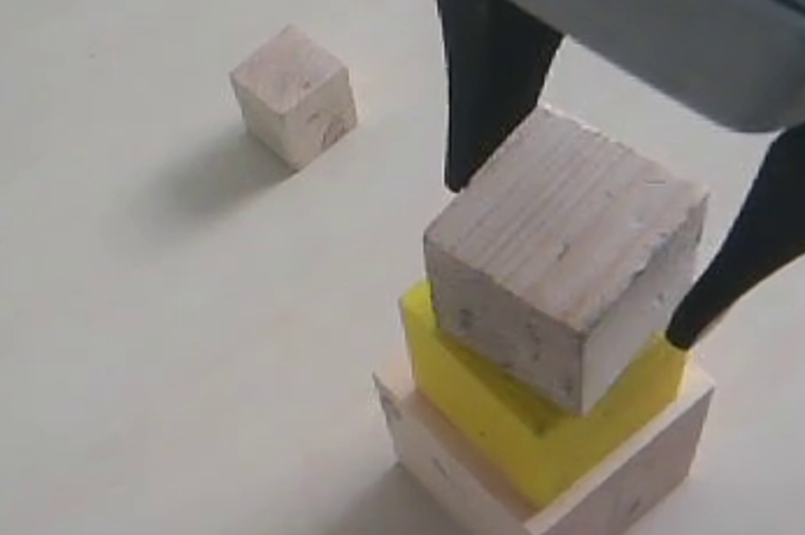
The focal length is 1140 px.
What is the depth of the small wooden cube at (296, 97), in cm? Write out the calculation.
Physical size ≈ 5.6 cm
Opposite edges: (257, 49), (334, 145)
Size in the image = √((334 - 257)² + (145 - 49)²) = 123 px
Depth = focal length · physical size / size in the image = 1140 · 5.6 / 123 = 51.9 cm
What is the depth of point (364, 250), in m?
0.516
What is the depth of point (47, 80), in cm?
60.3
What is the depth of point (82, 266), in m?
0.543
